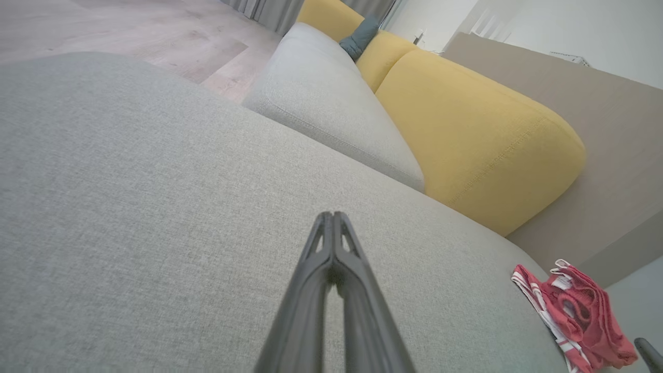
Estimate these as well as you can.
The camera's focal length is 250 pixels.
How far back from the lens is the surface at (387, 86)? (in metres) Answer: 1.445m
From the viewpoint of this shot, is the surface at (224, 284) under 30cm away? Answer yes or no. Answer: yes
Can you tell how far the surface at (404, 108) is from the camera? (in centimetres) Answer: 115.9cm
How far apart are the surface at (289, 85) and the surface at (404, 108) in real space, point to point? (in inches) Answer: 26.5in
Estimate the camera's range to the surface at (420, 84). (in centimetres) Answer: 113.1cm
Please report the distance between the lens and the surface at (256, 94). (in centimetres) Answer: 62.8cm
